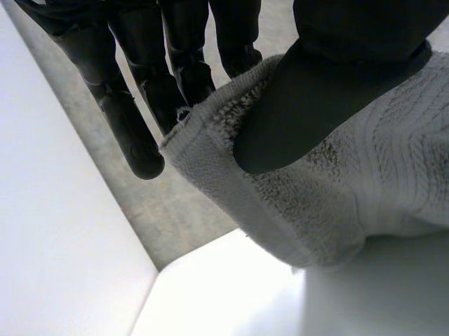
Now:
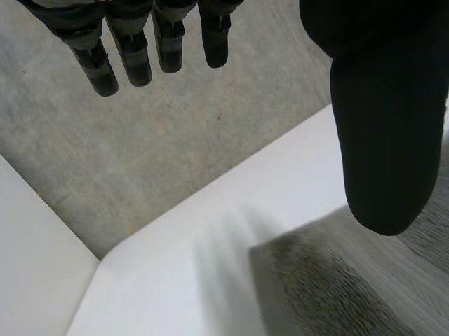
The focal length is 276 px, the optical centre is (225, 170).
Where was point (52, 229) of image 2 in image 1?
[129, 239]
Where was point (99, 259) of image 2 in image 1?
[159, 270]
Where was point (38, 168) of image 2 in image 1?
[124, 188]
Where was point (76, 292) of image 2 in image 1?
[142, 294]
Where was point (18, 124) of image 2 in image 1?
[116, 154]
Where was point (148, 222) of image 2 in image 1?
[202, 244]
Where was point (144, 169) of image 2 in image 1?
[205, 198]
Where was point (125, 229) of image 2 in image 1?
[182, 248]
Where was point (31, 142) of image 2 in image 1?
[122, 168]
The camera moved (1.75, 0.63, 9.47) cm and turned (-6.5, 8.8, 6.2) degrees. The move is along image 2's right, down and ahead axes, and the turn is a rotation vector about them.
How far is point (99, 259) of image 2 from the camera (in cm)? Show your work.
Same point in image 1: (159, 270)
Lens distortion: small
With the camera's turn undone = (159, 270) rotated by (6.5, -8.8, -6.2) degrees = (125, 248)
Parallax in x = 125 − 99 = 26 px
Pixels from centre = 125 − 225 = -100 px
Depth = (focal length × move right − pixels from centre × move ahead) / parallax = (276 × 1.75 − (-100) × 9.47) / 26 = (483 − (-947)) / 26 = 1430 / 26 = 55.0 cm
